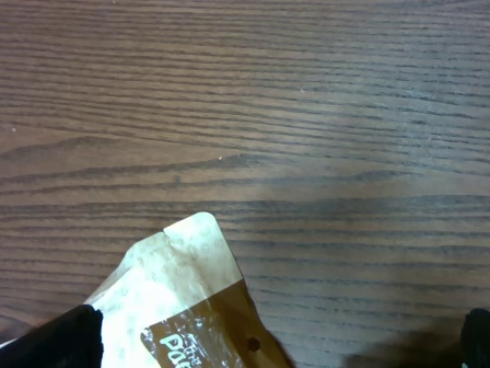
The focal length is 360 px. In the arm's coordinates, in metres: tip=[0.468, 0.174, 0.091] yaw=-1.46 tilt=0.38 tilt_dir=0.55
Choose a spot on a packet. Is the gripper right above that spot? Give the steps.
Packet: pixel (189, 344)
Going straight down, the gripper lands at: (322, 246)
Gap right in the image ≈ -0.067 m
Gap up in the image ≈ -0.050 m
Image right, in the arm's axes = (cos(yaw), sin(yaw)) = (cos(-1.46), sin(-1.46)) = (0.111, -0.994)
Image up, in the arm's axes = (-sin(yaw), cos(yaw)) = (0.994, 0.111)
Move = gap right · image right + gap up · image up = -0.067 · (0.111, -0.994) + (-0.050) · (0.994, 0.111) = (-0.057, 0.061) m
Target = tip + move = (0.468, 0.174) + (-0.057, 0.061) = (0.411, 0.235) m
Length of the move = √((-0.057)² + 0.061²) = 0.083 m
Lined up (within 0.02 m)? 0.083 ≥ 0.02, so no
